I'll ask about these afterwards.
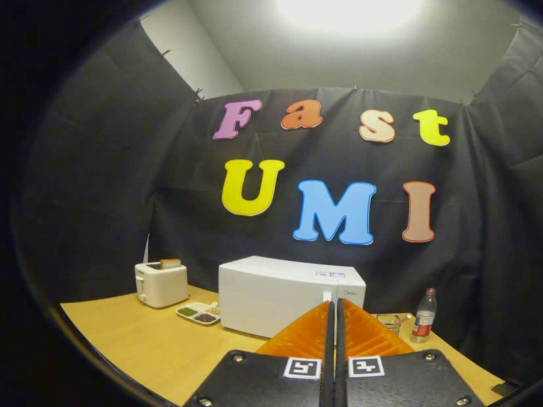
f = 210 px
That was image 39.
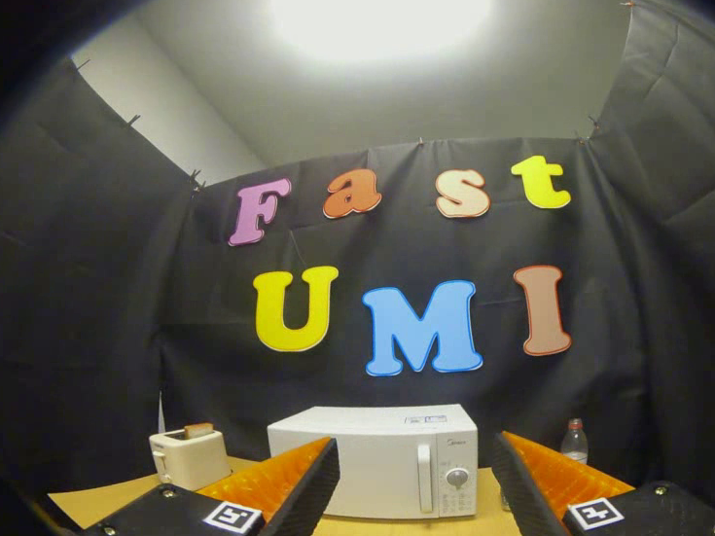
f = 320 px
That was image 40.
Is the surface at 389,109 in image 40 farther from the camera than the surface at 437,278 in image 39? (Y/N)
Y.
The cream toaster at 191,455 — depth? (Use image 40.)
Approximately 561 mm.
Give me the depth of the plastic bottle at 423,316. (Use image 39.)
Approximately 404 mm.
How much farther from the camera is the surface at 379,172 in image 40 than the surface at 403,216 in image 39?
443 mm.
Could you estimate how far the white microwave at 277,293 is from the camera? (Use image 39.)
Approximately 503 mm.
